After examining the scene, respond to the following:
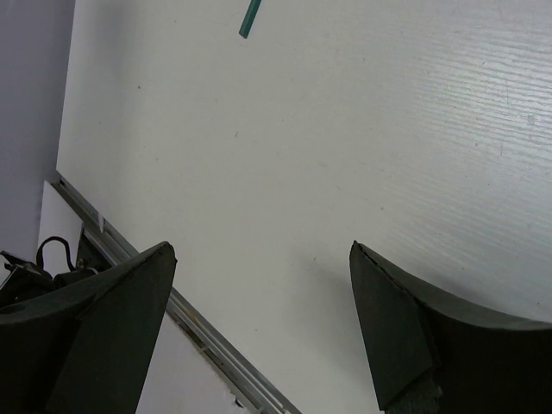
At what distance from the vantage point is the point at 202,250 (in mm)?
374

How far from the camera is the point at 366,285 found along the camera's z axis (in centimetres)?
12.1

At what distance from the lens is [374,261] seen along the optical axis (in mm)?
117

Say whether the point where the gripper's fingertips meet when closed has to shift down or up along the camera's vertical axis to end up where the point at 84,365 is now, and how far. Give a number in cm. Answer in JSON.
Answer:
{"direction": "down", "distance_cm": 2.0}

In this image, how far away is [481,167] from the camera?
203 mm

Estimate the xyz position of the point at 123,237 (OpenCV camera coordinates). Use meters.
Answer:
(-0.224, 0.037, 0.494)

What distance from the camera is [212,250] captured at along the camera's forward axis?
1.189 ft

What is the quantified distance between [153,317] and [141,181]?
1.184 feet

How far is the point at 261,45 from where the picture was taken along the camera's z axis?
30.7 cm

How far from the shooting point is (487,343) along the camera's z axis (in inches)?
2.09

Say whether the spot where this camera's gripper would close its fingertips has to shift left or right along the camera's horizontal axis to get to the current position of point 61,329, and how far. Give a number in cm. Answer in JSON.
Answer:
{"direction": "left", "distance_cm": 3.9}

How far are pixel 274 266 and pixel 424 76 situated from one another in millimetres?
192

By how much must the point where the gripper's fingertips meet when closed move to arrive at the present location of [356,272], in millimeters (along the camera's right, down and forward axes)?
(39, 8, -12)

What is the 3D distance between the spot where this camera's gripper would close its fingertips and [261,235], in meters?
0.168

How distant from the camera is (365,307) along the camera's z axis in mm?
124

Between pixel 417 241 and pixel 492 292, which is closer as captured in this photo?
pixel 492 292

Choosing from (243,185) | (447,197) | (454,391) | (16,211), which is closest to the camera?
(454,391)

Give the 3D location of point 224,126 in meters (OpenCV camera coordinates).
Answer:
(-0.052, -0.087, 0.342)

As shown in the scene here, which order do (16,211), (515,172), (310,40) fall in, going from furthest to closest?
(16,211) → (310,40) → (515,172)

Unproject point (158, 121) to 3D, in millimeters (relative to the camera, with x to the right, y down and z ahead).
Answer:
(-146, -113, 417)

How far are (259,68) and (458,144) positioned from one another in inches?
7.37

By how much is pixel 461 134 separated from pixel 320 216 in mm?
116

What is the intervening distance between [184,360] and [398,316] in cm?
36.4

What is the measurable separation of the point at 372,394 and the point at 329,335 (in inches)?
2.08

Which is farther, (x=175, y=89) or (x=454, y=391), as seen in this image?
(x=175, y=89)

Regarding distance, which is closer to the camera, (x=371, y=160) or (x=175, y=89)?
(x=371, y=160)

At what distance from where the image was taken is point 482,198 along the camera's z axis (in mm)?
203
